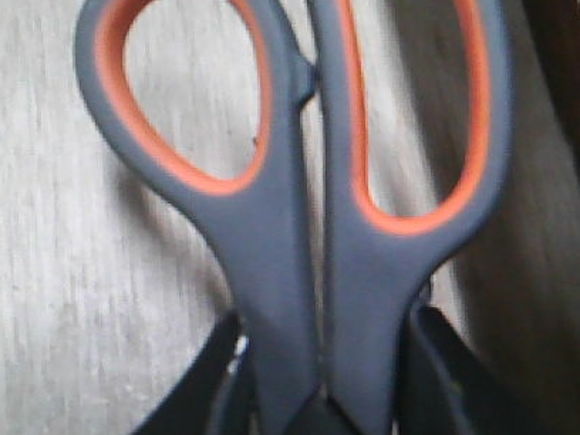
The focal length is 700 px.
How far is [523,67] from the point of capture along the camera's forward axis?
0.181 metres

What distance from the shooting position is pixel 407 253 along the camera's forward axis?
0.322 feet

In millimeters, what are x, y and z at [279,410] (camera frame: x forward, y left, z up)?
(93, 1, -25)

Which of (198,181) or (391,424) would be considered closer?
(391,424)

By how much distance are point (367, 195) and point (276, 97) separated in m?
0.020

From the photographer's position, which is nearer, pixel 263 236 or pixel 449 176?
pixel 263 236

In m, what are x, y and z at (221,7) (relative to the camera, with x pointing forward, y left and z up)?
(0.166, 0.017, 0.050)

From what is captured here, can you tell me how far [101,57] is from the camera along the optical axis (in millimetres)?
108

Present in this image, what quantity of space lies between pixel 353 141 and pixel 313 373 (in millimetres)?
33

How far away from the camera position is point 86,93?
10.8 centimetres

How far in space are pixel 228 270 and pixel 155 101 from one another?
0.211 feet

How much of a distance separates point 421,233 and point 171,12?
0.094 metres

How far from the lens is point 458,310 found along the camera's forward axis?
0.162 metres

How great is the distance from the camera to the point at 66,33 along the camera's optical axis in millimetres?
154

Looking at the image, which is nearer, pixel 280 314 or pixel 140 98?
pixel 280 314

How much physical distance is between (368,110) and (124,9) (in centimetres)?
7.7

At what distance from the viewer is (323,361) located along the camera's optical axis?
0.098m

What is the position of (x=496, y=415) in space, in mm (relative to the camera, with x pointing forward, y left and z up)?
(75, -22, -21)

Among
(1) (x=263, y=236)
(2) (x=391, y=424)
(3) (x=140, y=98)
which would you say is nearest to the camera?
(2) (x=391, y=424)

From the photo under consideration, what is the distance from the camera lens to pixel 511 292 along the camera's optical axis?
0.168 meters

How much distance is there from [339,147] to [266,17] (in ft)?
0.078

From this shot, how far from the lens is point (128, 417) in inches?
5.29

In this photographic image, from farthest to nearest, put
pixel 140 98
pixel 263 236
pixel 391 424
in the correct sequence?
1. pixel 140 98
2. pixel 263 236
3. pixel 391 424
